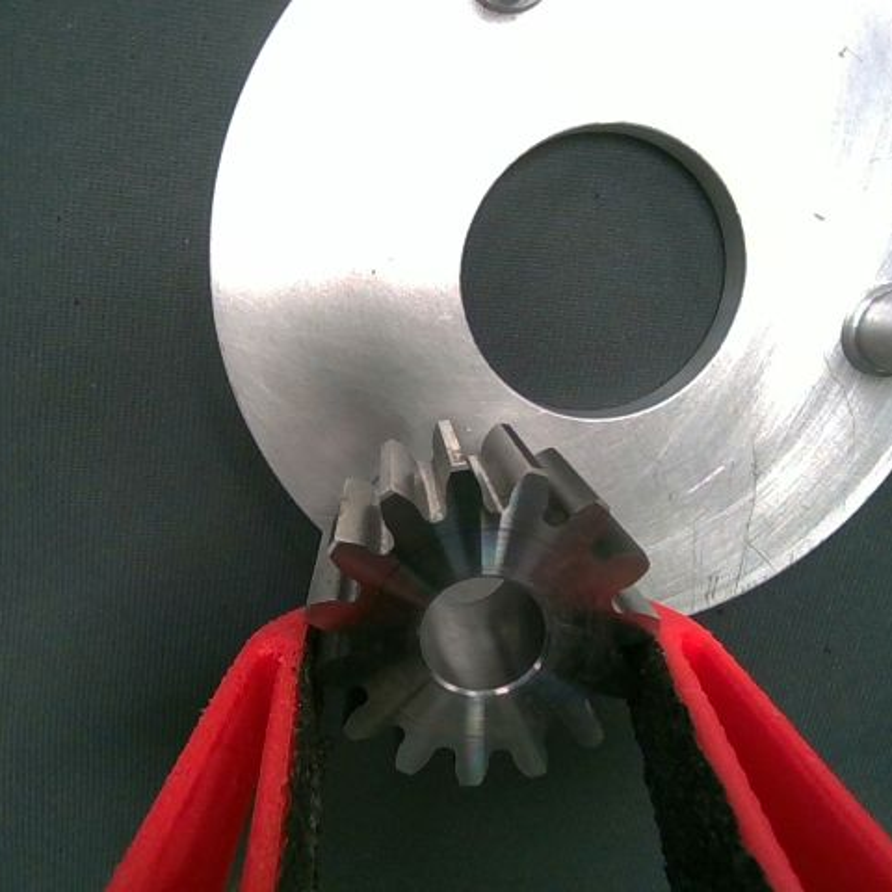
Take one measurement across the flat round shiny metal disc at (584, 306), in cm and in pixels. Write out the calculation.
Physical size ≈ 10.9 cm
Edges: (212, 306), (853, 306)
Size in the image = 853 - 212 = 641 px
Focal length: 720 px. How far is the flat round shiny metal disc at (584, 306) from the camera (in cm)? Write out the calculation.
Distance = focal length × physical size / size in the image = 720 × 10.9 / 641 = 12.2 cm
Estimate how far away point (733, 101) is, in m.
0.11
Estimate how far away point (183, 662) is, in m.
0.14
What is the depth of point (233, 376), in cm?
12.0
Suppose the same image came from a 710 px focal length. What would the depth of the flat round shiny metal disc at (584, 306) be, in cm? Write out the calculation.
Distance = focal length × physical size / size in the image = 710 × 10.9 / 641 = 12.1 cm
